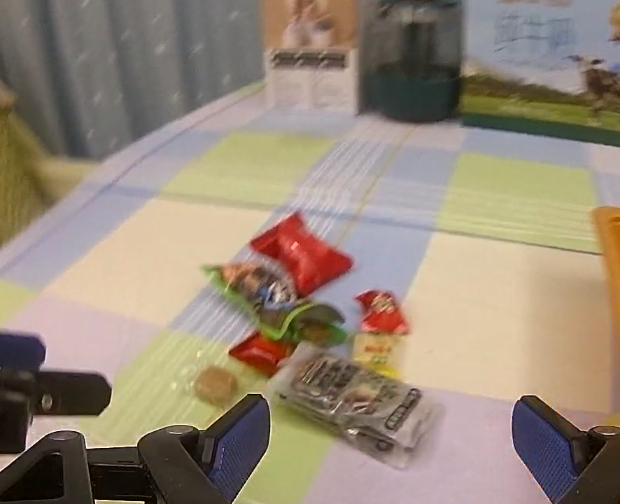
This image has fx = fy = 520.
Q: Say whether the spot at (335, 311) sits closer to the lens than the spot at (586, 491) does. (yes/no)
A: No.
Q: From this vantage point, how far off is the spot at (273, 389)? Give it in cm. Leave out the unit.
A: 27.4
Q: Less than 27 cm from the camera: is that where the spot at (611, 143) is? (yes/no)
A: No.
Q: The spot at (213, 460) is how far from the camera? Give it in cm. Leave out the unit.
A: 9.2
